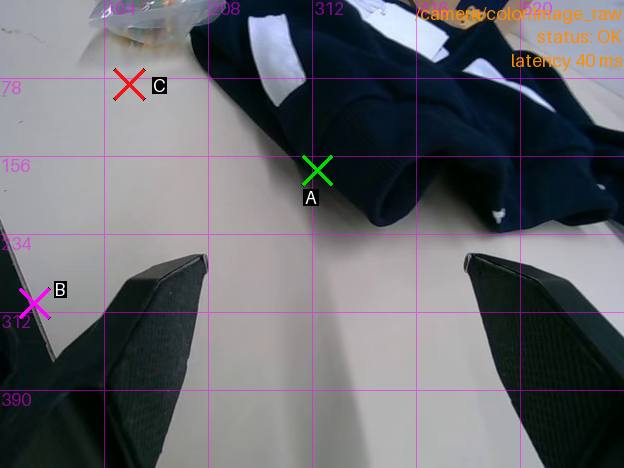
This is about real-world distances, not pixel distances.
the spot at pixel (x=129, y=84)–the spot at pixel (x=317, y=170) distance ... 119 millimeters
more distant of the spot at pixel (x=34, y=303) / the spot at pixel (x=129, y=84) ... The spot at pixel (x=129, y=84)
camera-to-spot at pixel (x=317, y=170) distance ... 191 millimeters
